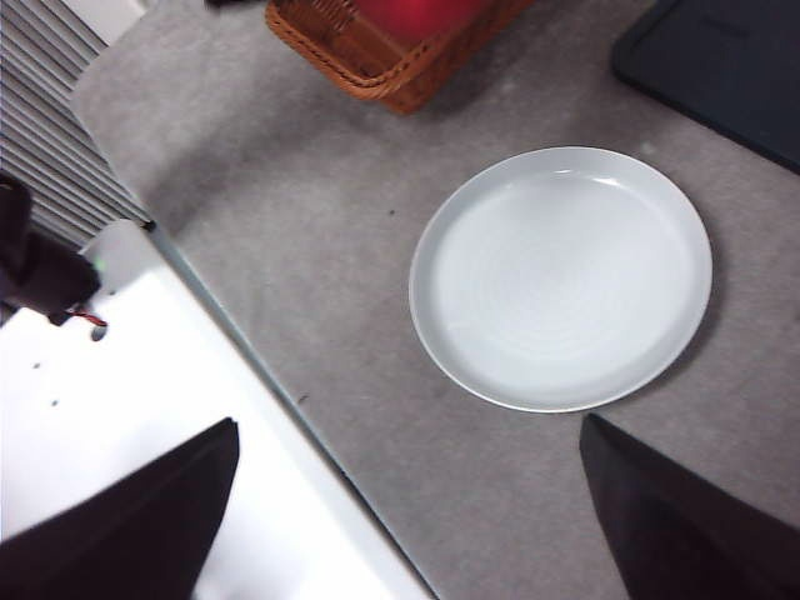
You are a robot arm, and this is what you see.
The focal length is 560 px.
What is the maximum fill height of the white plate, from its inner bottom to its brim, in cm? about 1.3 centimetres
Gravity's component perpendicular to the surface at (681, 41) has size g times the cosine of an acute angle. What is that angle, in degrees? about 0 degrees
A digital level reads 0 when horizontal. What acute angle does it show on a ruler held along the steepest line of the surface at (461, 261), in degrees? about 4 degrees
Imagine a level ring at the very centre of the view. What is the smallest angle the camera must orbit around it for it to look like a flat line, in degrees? about 58 degrees
